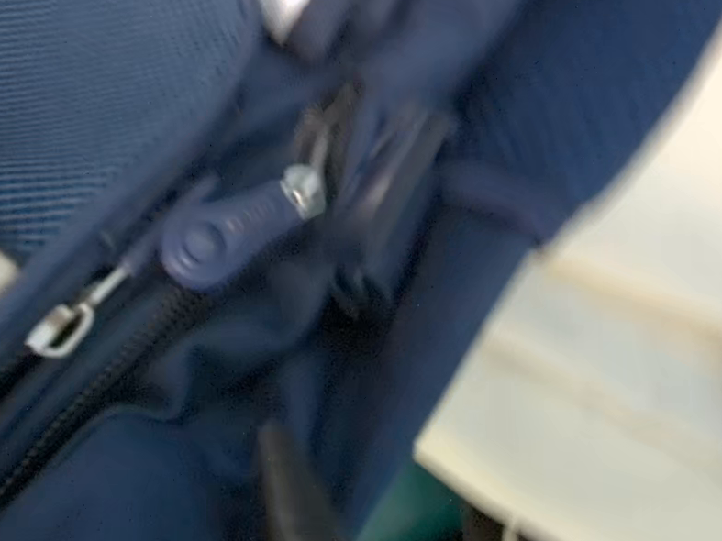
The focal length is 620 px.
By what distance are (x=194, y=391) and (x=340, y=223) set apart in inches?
1.72

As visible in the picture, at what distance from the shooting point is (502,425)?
210 mm

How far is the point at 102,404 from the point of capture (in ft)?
0.35

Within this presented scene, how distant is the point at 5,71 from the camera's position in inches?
4.13

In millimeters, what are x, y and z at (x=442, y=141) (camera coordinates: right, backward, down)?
(17, -148, -28)

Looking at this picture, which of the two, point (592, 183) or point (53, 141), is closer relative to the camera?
point (53, 141)

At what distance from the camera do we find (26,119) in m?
0.10

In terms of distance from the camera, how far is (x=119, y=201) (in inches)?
4.20

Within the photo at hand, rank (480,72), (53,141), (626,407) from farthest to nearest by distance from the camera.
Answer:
(626,407)
(480,72)
(53,141)

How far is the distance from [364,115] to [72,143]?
0.210 feet

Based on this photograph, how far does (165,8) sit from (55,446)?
0.08 metres

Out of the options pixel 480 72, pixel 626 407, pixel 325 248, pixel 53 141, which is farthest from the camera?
pixel 626 407

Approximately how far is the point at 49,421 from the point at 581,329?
0.16m

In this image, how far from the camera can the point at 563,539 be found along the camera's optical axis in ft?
0.70

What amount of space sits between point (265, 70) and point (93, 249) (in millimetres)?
56

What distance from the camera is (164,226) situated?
0.11 meters

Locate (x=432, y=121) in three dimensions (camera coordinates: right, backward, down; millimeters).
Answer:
(15, -144, -31)

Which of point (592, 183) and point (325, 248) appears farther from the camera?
point (592, 183)

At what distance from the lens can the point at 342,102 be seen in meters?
0.14

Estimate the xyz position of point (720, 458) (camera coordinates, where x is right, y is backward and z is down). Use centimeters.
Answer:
(9.6, -22.2, 4.6)

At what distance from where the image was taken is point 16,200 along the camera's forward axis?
0.10m

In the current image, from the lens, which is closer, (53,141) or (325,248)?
(53,141)
